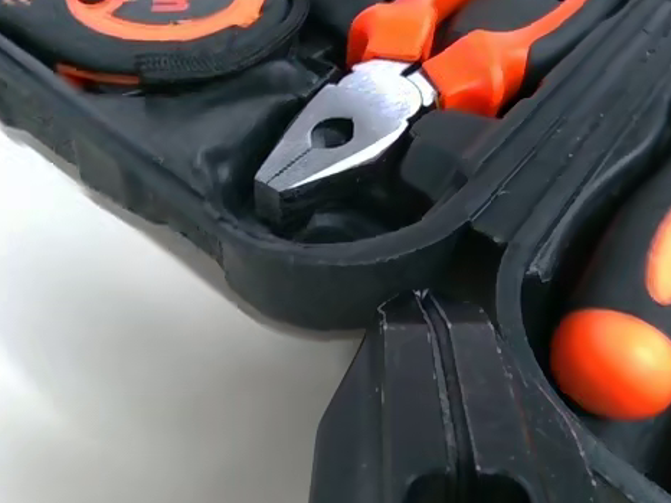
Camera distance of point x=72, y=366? Approx. 115 mm.
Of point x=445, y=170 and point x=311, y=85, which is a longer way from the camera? Point x=311, y=85.
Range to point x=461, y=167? Approx. 102 mm.
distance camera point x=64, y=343 Approx. 117 mm.
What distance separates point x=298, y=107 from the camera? Approx. 125 mm.
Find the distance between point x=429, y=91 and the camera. Approx. 120 mm.
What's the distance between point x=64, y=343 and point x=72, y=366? Approx. 6 mm.
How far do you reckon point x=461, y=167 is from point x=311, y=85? Approx. 42 mm.
